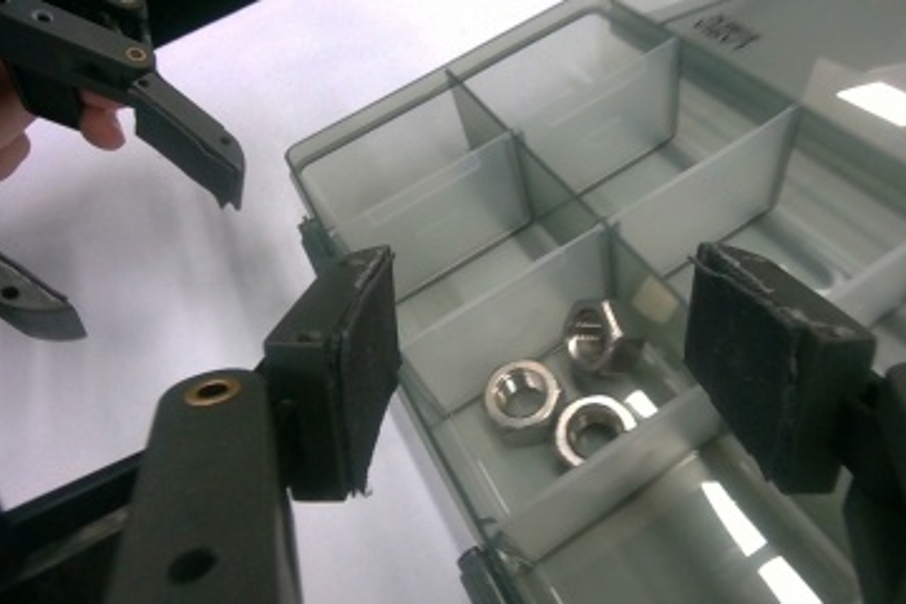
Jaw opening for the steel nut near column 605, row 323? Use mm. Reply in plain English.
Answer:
The steel nut near column 605, row 323: about 22 mm.
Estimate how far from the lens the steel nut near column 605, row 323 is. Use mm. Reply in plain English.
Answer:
Close to 156 mm.
